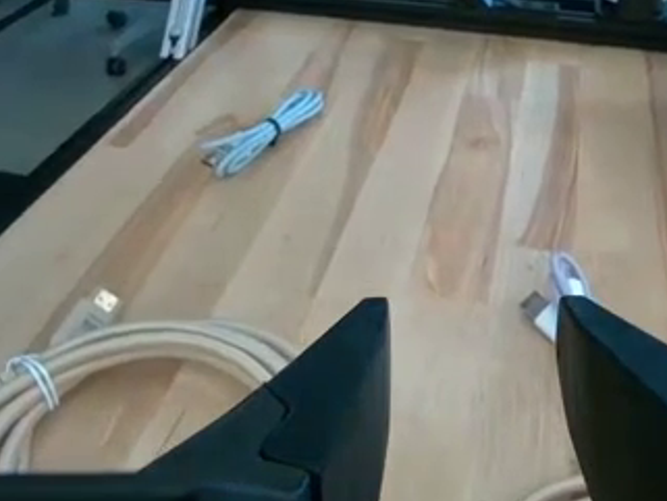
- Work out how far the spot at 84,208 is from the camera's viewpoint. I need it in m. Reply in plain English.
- Along the camera's viewing axis, the spot at 84,208 is 0.411 meters out.
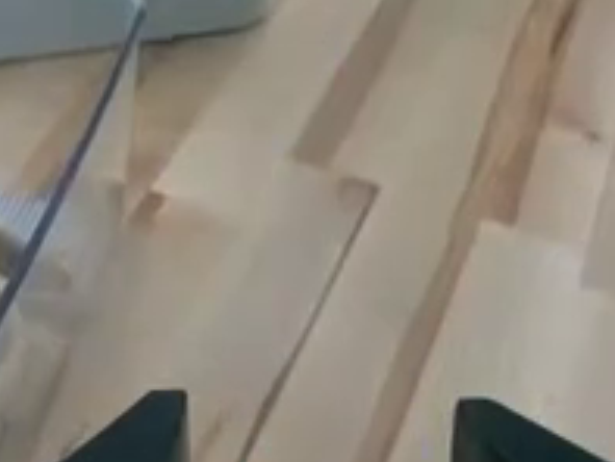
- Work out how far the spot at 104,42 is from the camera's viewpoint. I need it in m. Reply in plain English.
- Along the camera's viewing axis, the spot at 104,42 is 0.495 meters out.
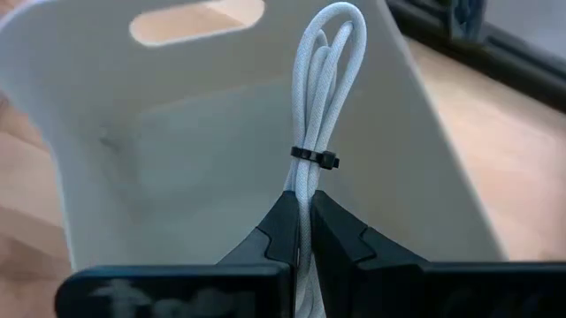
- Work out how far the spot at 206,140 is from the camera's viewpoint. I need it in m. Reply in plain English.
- Along the camera's viewing axis, the spot at 206,140 is 0.173 meters out.
